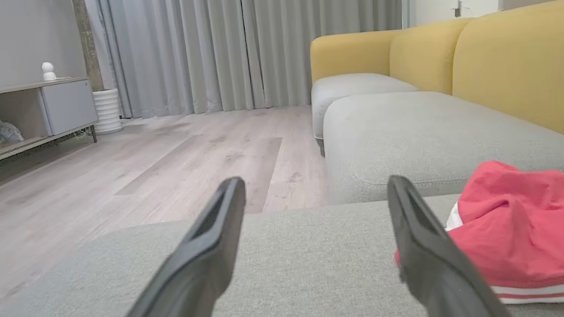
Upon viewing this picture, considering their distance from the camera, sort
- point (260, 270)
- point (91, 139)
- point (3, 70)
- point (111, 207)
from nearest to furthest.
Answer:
point (260, 270) → point (111, 207) → point (3, 70) → point (91, 139)

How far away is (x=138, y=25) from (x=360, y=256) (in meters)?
3.859

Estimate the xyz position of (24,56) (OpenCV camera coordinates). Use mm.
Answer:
(-1780, -710, 2621)

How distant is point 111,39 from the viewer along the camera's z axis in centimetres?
369.2

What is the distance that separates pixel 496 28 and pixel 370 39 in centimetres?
156.0

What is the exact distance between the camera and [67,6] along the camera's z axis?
312.7cm

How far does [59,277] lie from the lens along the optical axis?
419 mm

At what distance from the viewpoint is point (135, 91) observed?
3816mm

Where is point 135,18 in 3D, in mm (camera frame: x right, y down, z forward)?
(-1418, -1355, 3630)

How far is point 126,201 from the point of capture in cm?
162.5

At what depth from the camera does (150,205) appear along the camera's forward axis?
5.124ft

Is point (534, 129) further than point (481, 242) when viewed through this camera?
Yes

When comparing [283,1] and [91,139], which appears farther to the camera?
[283,1]

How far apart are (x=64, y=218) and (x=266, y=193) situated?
0.812 metres

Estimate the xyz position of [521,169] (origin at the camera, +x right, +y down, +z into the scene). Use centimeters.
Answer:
(44.5, 2.0, 63.6)

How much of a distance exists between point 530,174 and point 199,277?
0.353m

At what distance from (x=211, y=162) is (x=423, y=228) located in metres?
2.043

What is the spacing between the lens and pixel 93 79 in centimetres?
315.4

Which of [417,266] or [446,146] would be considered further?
[446,146]

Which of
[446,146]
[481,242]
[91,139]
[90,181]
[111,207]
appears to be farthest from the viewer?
[91,139]

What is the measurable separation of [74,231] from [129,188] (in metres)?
0.416

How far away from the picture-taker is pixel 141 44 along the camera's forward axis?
3.688m

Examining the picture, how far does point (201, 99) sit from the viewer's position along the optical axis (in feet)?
12.474
